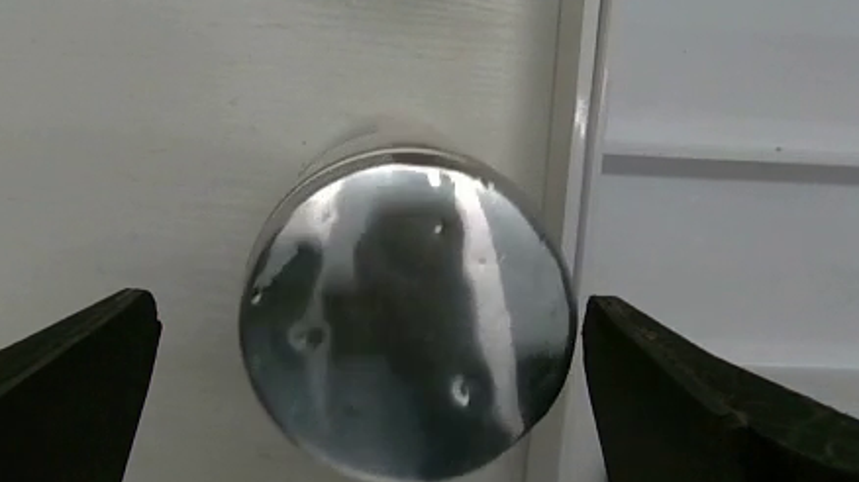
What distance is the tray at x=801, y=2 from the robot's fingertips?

8.0 inches

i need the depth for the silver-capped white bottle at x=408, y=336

5.0 inches

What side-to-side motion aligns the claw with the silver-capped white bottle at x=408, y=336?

Right by 0.3 inches

